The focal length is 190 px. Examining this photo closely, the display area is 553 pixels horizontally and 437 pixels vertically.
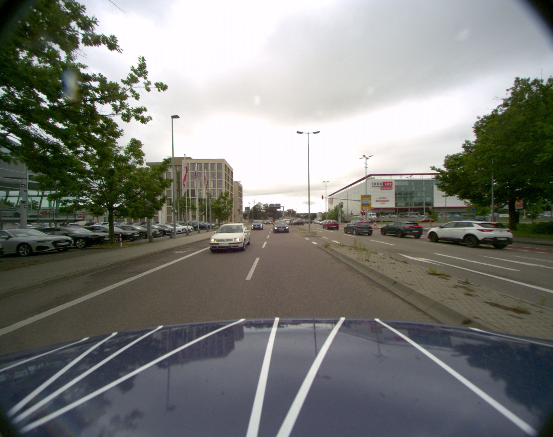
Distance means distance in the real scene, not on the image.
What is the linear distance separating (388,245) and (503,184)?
64.2 feet

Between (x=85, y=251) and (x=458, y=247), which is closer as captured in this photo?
(x=85, y=251)

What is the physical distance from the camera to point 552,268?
6.91 meters

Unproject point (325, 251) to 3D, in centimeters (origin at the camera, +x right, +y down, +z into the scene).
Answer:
(230, 146, 926)

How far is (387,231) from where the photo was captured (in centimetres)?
1938

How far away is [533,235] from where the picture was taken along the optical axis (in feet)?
59.5

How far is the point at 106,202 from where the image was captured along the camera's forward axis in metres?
11.0

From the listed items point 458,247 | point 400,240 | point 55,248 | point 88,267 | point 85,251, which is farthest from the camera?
point 400,240

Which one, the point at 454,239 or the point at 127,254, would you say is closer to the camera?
the point at 127,254

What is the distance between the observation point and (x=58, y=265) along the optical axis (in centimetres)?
738

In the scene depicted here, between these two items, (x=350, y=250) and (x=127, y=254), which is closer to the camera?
(x=350, y=250)

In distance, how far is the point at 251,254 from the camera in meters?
9.52

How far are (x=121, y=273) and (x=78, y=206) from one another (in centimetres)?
763

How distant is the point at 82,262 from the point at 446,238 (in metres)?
20.1

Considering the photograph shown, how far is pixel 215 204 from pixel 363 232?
26467 mm

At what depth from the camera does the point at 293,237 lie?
17.3m

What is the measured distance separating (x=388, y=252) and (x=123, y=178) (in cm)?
1477

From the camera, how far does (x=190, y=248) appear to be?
12.7m

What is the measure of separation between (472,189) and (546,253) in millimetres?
18417

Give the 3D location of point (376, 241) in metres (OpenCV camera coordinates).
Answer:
(7.46, 1.57, 14.68)

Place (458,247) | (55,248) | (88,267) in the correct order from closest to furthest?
1. (88,267)
2. (55,248)
3. (458,247)

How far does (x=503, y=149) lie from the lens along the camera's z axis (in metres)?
15.5

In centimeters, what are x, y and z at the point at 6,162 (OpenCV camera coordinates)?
(-596, -128, 427)
